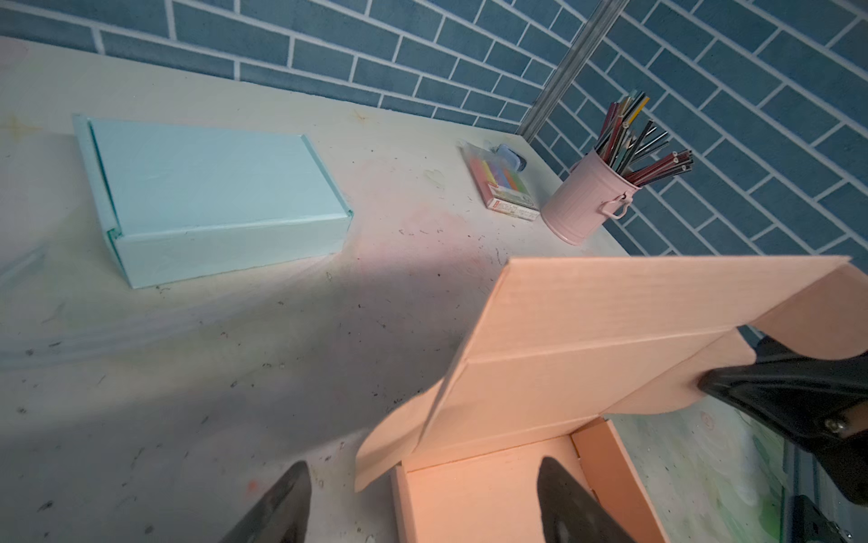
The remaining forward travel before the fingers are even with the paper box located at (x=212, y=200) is 15.4 centimeters.
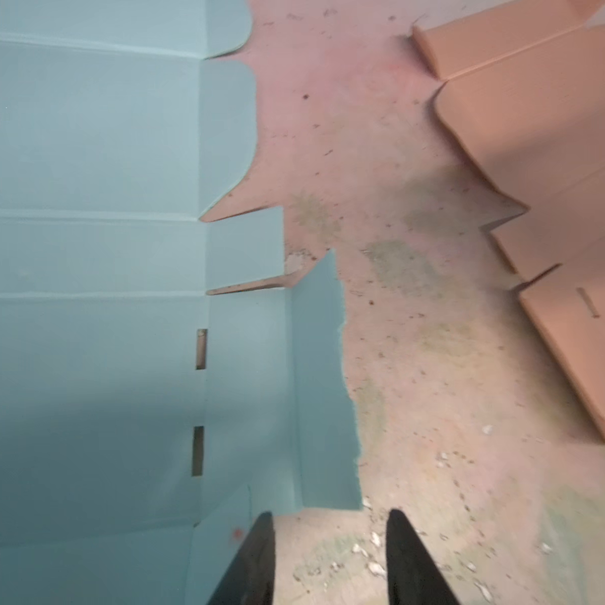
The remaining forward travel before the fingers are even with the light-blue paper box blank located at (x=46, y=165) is 14.1 centimeters.
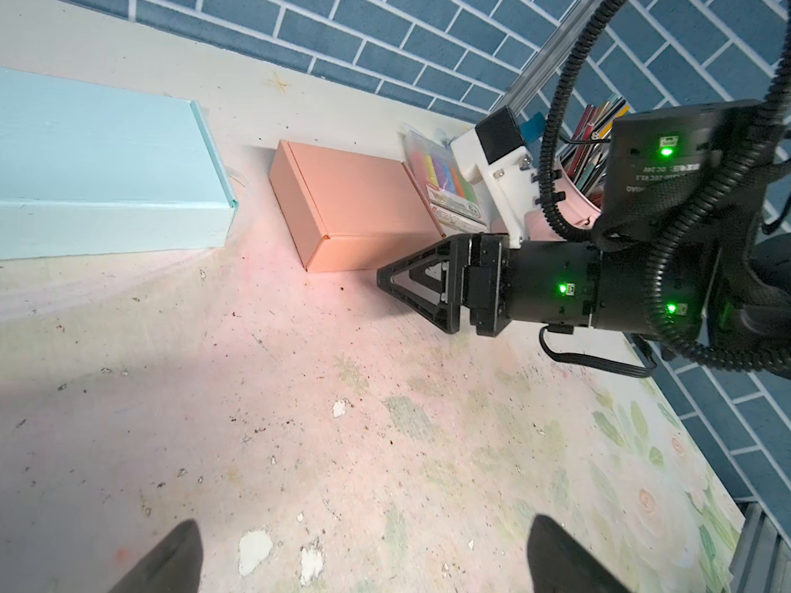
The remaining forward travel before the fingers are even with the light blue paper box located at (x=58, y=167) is 17.2 centimeters.
